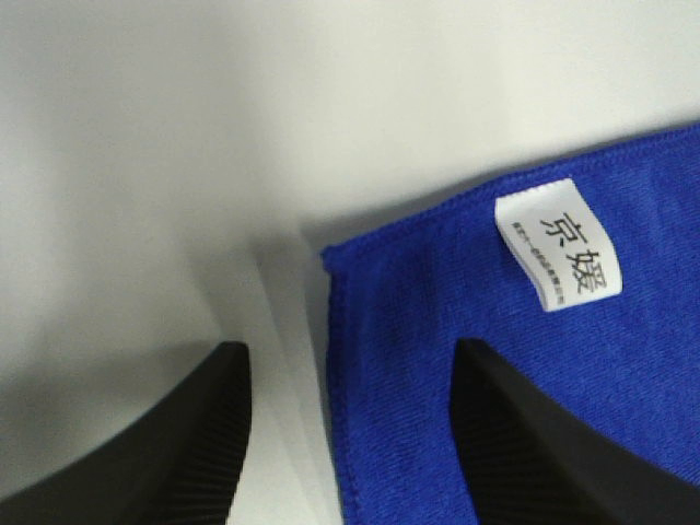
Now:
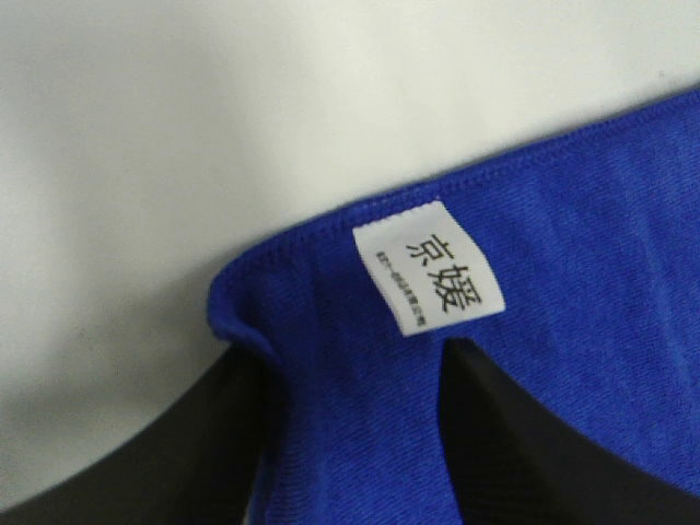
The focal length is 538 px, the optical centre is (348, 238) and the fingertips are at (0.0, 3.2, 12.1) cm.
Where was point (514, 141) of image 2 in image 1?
[634, 130]
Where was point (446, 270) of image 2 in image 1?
[582, 254]
